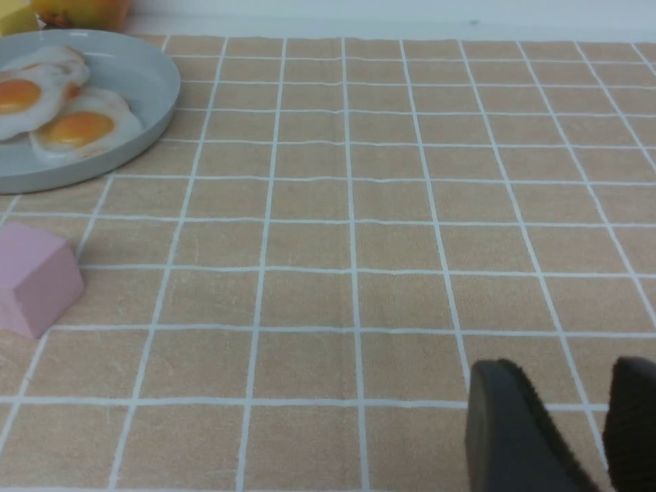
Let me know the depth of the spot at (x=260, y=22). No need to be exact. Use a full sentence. The z-distance from the camera to the spot at (x=260, y=22) is 54 centimetres.
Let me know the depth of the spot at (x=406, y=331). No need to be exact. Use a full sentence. Measured from the camera, the spot at (x=406, y=331) is 29 centimetres away.
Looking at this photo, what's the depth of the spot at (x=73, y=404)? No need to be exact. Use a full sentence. The depth of the spot at (x=73, y=404) is 26 centimetres.
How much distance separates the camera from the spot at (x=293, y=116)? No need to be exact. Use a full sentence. The spot at (x=293, y=116) appears at a camera distance of 43 centimetres.
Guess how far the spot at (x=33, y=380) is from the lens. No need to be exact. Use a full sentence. The z-distance from the camera to the spot at (x=33, y=380) is 27 centimetres.
